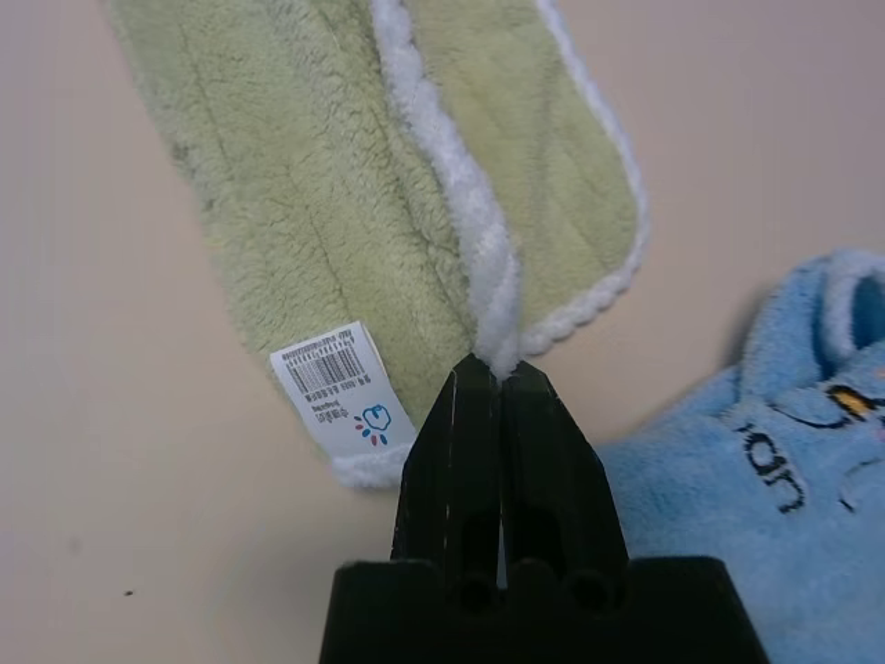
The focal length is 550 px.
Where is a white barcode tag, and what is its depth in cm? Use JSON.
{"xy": [342, 392], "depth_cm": 13.8}
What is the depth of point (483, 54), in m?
0.18
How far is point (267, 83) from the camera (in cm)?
14.5
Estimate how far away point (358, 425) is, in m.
0.14
